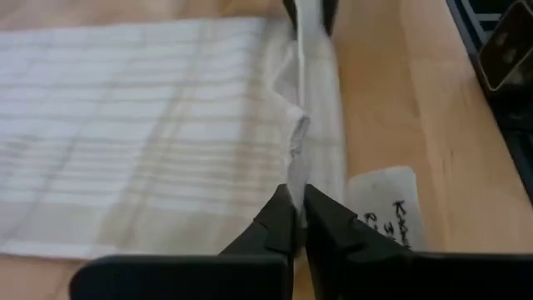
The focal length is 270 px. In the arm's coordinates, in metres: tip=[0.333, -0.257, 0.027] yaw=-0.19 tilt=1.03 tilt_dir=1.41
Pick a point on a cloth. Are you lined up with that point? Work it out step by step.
Cloth: pixel (156, 125)
Going straight down, the gripper lands at: (292, 237)
Error right in the image: about -0.096 m
Error up in the image: about 0.087 m
Image right, in the arm's axes = (cos(yaw), sin(yaw)) = (cos(-0.19), sin(-0.19)) = (0.982, -0.189)
Image up, in the arm's axes = (-sin(yaw), cos(yaw)) = (0.189, 0.982)
Move = error right * image right + error up * image up = -0.096 * (0.982, -0.189) + 0.087 * (0.189, 0.982) = (-0.078, 0.104) m
Target = tip + move = (0.333, -0.257) + (-0.078, 0.104) = (0.255, -0.153) m
Length of the move = sqrt((-0.078)^2 + 0.104^2) = 0.130 m
Lined up (within 0.02 m)? 0.130 >= 0.02, so no
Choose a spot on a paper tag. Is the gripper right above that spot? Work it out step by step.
Paper tag: pixel (381, 200)
Going straight down, the gripper lands at: (292, 237)
Error right in the image: about 0.048 m
Error up in the image: about 0.016 m
Image right, in the arm's axes = (cos(yaw), sin(yaw)) = (cos(-0.19), sin(-0.19)) = (0.982, -0.189)
Image up, in the arm's axes = (-sin(yaw), cos(yaw)) = (0.189, 0.982)
Move = error right * image right + error up * image up = 0.048 * (0.982, -0.189) + 0.016 * (0.189, 0.982) = (0.050, 0.007) m
Target = tip + move = (0.333, -0.257) + (0.050, 0.007) = (0.383, -0.250) m
Length of the move = sqrt(0.050^2 + 0.007^2) = 0.050 m
Lined up (within 0.02 m)? 0.050 >= 0.02, so no
